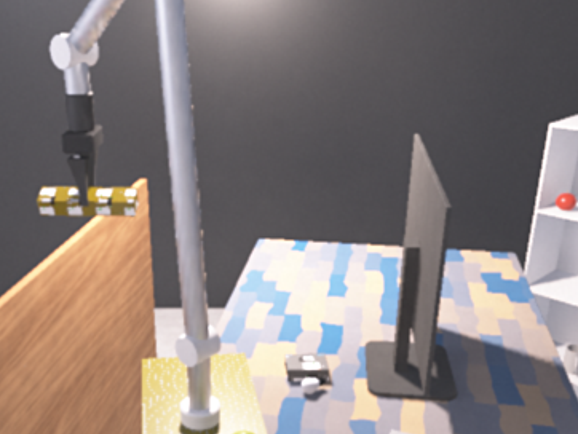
The distance between the lens and the point at x=87, y=102 is 1.26 m.
The scene depth at the box located at x=96, y=201 is 1.31 m.
The straight-line distance between the monitor located at x=417, y=299 and the box located at x=96, y=201 is 0.63 m.
The depth of the monitor located at x=417, y=299 is 1.38 m.
Looking through the camera, the point at x=433, y=176 is about 1.28 m away.
Between the point at x=407, y=272 and the point at x=184, y=308, the nearer to the camera turns out to be the point at x=184, y=308.
From the camera, the point at x=384, y=358 is more distant than the point at x=439, y=251 by 0.38 m.
distance from the point at x=439, y=251 to the point at x=384, y=358 is roughly 0.45 m
